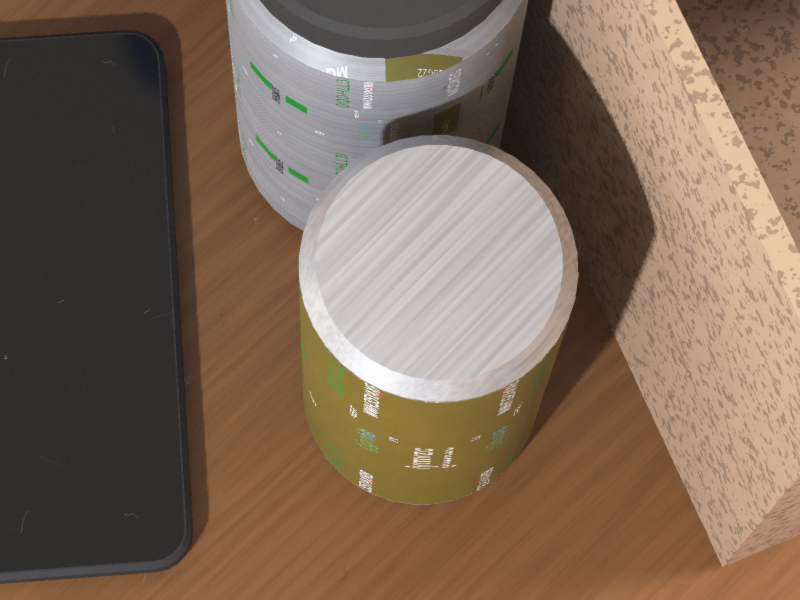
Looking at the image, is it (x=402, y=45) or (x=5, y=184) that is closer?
(x=402, y=45)

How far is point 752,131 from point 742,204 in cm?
18.8

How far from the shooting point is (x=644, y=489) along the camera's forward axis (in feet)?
2.24

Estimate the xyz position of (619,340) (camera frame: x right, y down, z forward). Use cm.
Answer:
(6.2, 1.1, 69.3)

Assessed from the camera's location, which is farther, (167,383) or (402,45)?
(167,383)

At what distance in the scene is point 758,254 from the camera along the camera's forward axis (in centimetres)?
53.2

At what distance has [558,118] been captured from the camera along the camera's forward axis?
661mm

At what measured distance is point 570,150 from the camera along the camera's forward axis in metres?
0.66

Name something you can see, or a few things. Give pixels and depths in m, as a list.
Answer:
- can (431, 315): 0.570 m

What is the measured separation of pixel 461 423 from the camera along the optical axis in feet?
1.94

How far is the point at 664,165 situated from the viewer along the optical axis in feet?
1.90

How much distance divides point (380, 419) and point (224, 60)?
165mm

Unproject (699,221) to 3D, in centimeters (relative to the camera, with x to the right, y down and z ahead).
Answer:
(6.9, -1.8, 56.7)

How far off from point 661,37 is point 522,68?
14.2cm

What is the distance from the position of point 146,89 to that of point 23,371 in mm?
90

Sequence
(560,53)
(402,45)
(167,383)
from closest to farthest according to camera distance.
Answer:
(402,45) < (560,53) < (167,383)

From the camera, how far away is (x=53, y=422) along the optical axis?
67.6cm

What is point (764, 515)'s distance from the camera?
0.61m
